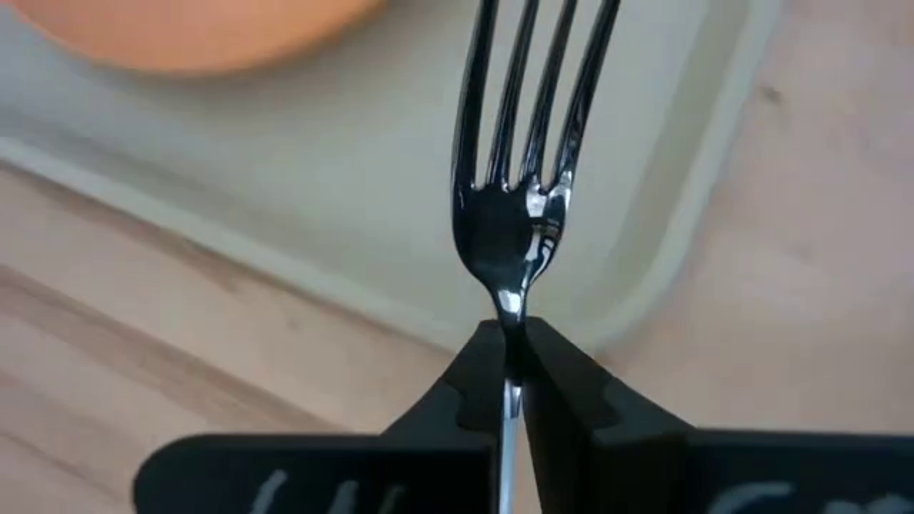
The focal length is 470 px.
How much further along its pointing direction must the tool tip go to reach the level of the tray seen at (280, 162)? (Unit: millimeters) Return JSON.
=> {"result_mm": 112}
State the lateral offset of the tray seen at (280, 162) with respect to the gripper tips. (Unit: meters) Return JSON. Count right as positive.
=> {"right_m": -0.090}
